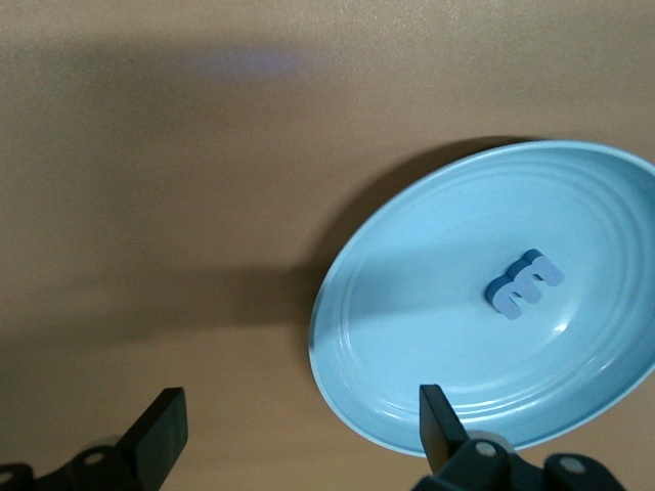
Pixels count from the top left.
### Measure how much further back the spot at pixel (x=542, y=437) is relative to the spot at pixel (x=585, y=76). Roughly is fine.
It's 7 centimeters deeper.

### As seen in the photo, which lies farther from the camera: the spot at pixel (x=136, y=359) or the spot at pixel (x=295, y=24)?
The spot at pixel (x=136, y=359), by depth.

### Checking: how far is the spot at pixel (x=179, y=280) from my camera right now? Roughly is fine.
Looks like 20 centimeters.

